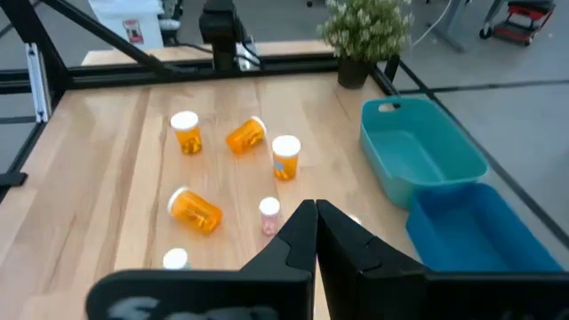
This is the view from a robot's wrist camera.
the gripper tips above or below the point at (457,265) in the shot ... above
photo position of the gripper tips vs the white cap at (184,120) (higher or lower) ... lower
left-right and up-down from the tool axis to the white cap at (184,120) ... left by 0.182 metres, down by 0.049 metres
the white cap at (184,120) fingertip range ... 0.424 metres
